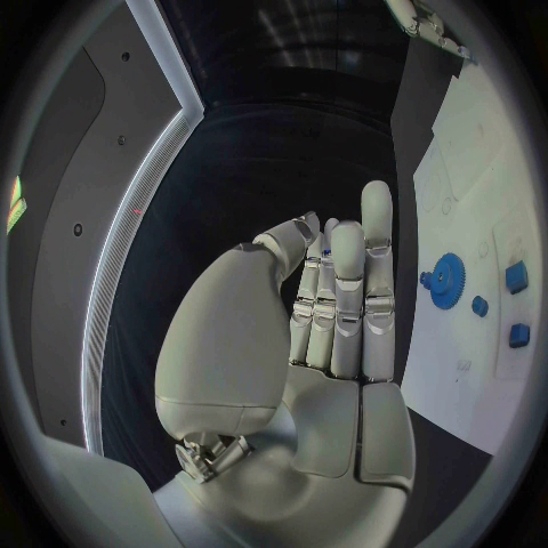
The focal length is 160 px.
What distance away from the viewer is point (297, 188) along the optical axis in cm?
68.3

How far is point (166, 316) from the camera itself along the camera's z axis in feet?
2.411

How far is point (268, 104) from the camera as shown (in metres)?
0.974

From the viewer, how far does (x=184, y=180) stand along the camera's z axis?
1.012 m

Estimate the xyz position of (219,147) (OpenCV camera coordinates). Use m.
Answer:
(-0.424, -0.762, 0.980)

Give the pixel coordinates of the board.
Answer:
(480, 160)

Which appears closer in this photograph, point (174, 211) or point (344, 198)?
point (344, 198)

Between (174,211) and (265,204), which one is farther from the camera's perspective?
(174,211)

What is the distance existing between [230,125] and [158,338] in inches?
53.87

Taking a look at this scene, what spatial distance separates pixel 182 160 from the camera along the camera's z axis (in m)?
1.148

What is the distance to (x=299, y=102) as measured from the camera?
0.883 metres

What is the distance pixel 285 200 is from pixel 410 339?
0.630 meters

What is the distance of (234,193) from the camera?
793 millimetres

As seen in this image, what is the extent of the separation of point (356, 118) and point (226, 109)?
1225 millimetres

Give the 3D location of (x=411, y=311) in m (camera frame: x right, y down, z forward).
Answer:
(0.257, 0.055, 0.229)

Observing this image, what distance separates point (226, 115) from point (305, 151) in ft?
3.209

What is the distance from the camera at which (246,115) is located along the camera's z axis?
101.3 centimetres
